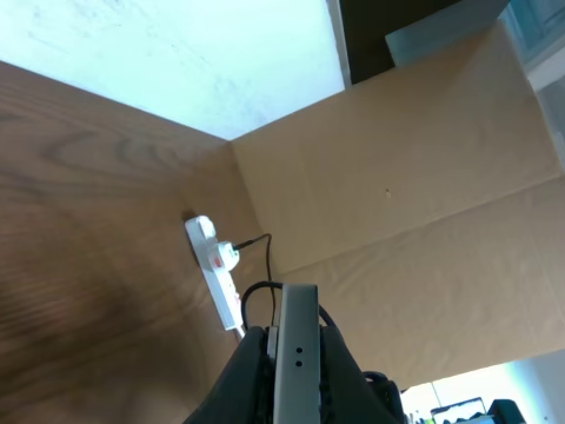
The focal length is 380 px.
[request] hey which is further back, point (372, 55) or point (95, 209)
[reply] Point (372, 55)
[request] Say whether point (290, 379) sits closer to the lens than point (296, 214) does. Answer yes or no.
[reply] Yes
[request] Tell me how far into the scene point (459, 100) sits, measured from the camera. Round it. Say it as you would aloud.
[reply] Ninety-two centimetres
